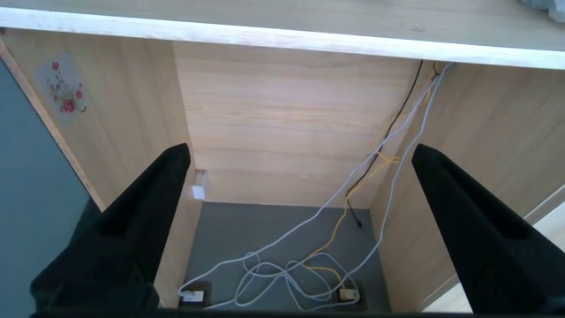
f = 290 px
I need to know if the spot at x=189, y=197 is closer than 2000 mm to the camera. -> Yep
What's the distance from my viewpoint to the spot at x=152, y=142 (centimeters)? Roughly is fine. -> Somewhere near 61 cm.
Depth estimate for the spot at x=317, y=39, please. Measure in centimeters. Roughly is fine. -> Roughly 26 cm.
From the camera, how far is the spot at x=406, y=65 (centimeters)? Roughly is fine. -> I'd say 75 cm.
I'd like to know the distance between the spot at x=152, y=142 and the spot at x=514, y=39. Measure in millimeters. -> My estimate is 602 mm.
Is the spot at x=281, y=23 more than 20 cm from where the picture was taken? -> Yep
